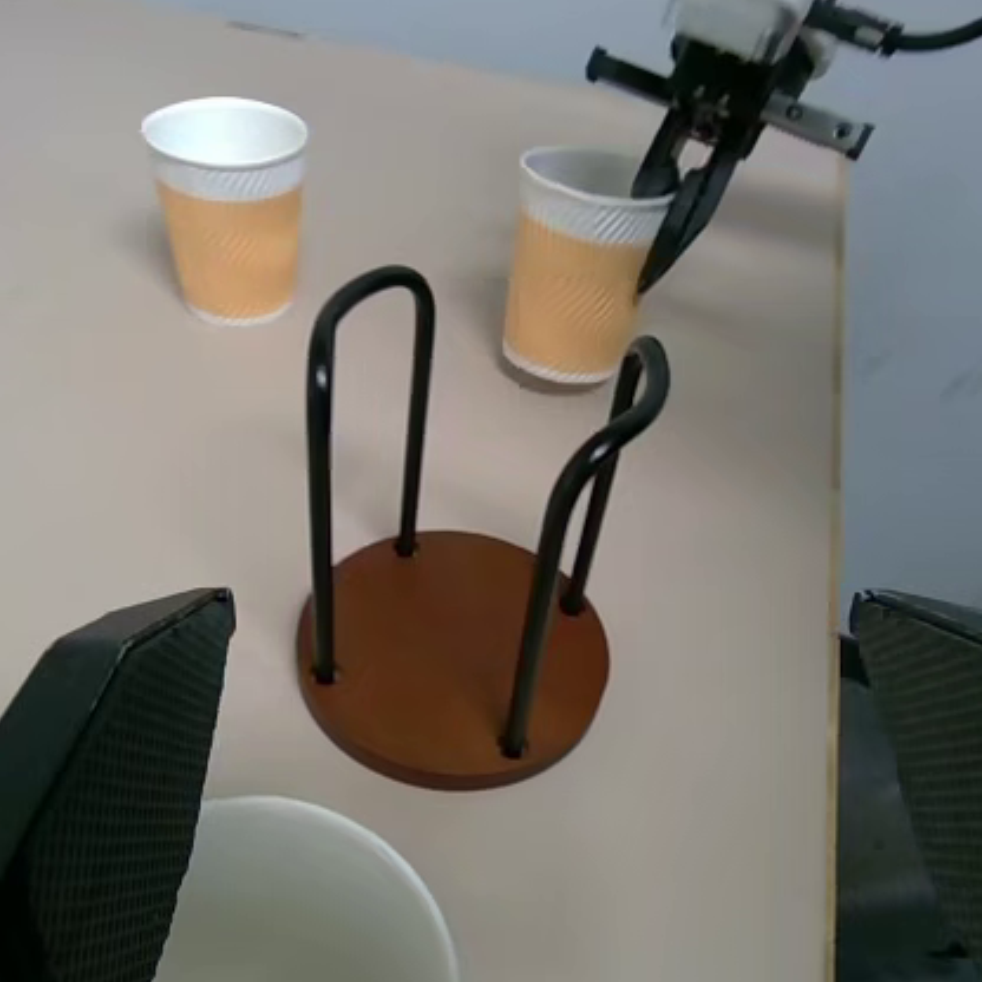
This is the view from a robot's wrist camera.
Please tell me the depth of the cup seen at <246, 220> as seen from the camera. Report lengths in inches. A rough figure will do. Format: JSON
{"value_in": 16}
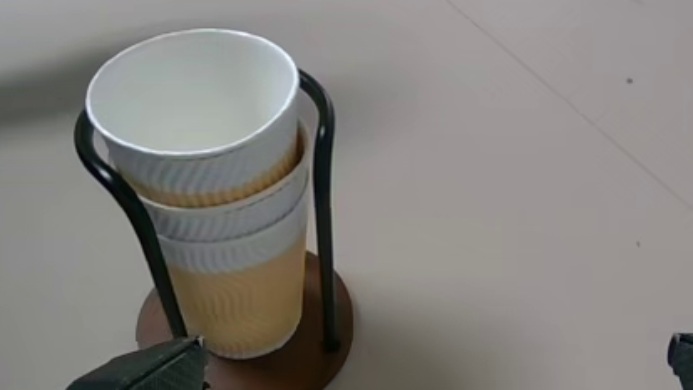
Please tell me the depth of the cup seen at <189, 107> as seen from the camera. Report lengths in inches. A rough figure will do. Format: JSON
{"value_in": 10}
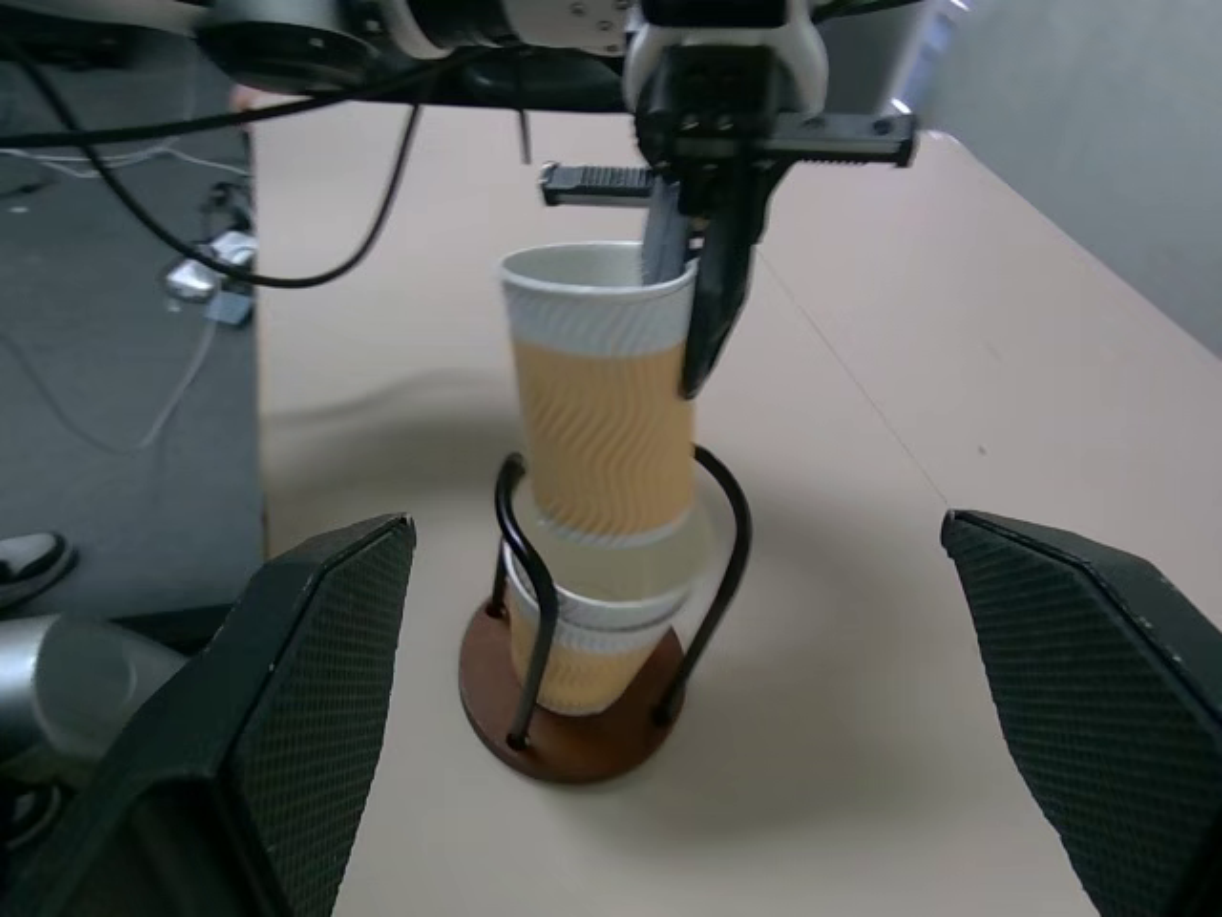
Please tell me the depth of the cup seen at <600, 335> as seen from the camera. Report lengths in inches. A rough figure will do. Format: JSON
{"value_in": 8}
